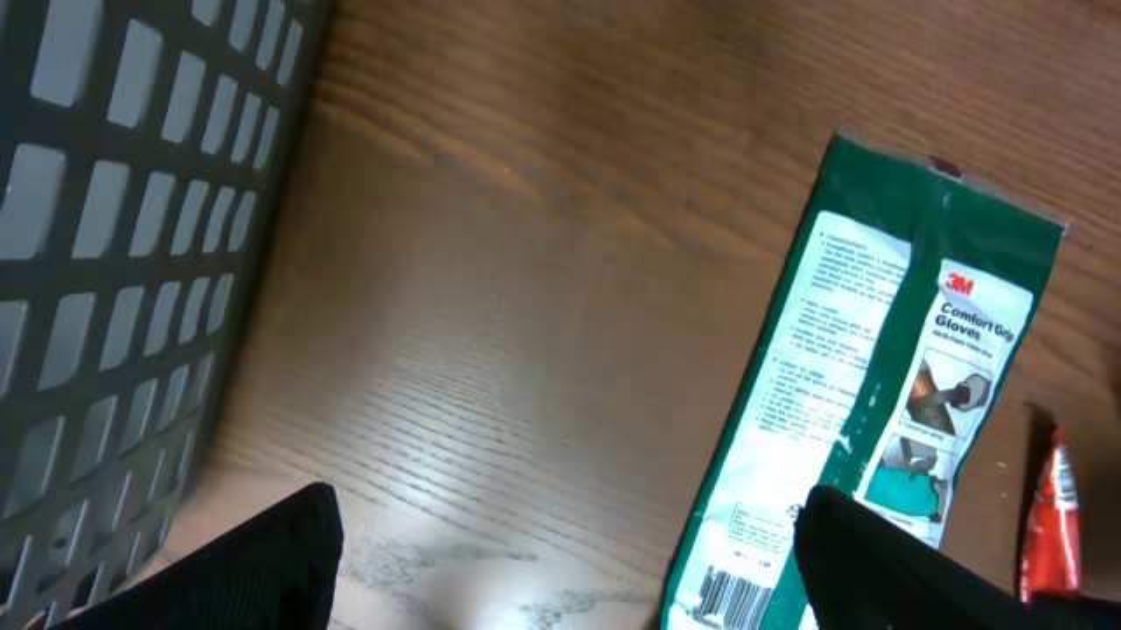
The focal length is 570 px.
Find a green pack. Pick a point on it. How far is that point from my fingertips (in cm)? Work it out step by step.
Where the fingertips would meet: at (559, 516), depth ≈ 9.5 cm
Green pack: at (876, 403), depth ≈ 29.2 cm
Forward = object depth - fingertip depth = 29.2 - 9.5 = 19.7 cm
Right of the fingertips ≈ 16.2 cm
Down from the fingertips ≈ 1.2 cm
Total distance = √(forward² + right² + down²) = √(19.7² + 16.2² + 1.2²) = 25.5 cm
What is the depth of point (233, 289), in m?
0.253
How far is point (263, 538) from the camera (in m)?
0.076
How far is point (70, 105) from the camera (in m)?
0.128
